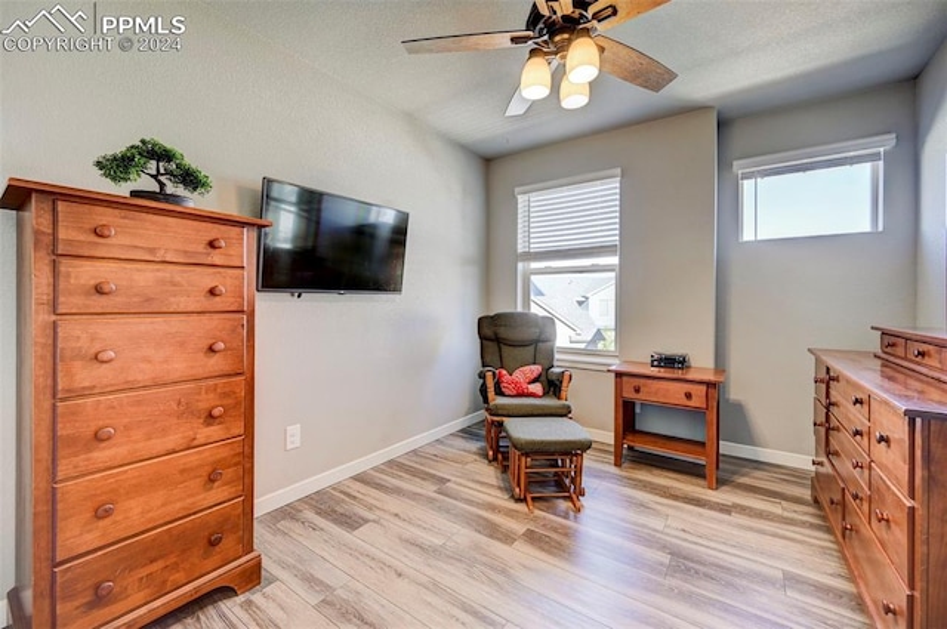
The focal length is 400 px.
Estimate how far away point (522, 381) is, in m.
3.066
